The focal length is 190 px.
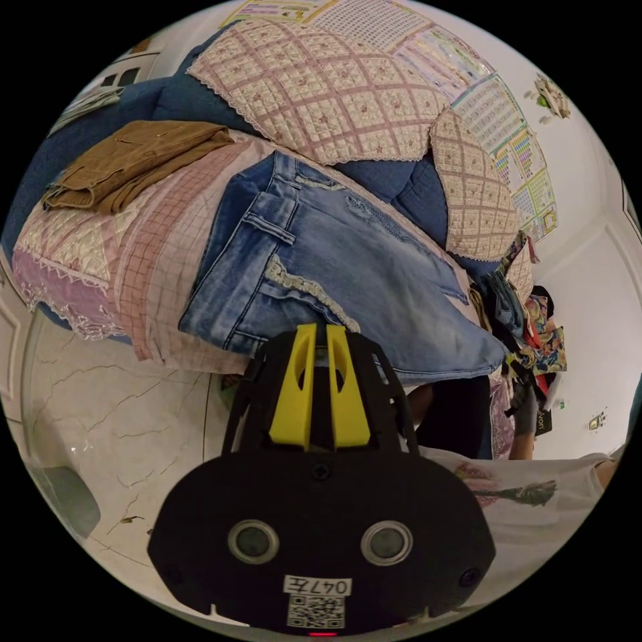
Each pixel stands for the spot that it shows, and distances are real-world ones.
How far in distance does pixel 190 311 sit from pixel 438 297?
0.668 m

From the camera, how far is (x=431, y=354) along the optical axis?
464 mm

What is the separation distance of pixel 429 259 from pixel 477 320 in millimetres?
545

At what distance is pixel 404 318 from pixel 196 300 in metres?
0.424

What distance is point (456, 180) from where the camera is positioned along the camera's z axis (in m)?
0.696

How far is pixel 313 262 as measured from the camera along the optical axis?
30.7 centimetres

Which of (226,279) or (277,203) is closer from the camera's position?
(226,279)

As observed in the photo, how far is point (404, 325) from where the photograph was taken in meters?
0.422

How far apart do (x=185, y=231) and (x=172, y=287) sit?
0.330 feet

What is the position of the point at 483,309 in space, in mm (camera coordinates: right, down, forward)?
(1045, -113, 957)

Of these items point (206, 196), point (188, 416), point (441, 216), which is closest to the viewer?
point (206, 196)

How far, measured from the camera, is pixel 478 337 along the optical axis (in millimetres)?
630

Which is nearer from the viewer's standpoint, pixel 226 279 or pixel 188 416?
pixel 226 279

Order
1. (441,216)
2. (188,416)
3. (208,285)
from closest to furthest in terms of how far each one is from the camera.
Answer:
(208,285) < (188,416) < (441,216)

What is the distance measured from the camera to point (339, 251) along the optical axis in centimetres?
35.8

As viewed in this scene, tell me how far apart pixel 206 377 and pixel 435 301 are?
3.188 feet

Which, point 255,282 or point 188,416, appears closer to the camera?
point 255,282

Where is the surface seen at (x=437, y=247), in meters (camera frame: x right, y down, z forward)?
(0.693, -0.483, 0.964)

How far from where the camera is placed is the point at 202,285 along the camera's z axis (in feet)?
0.722

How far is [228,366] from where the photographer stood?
0.357 metres

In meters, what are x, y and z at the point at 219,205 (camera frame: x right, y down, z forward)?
(-0.186, -0.217, 0.266)

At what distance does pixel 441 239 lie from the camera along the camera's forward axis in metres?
0.981

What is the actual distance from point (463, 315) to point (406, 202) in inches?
26.79
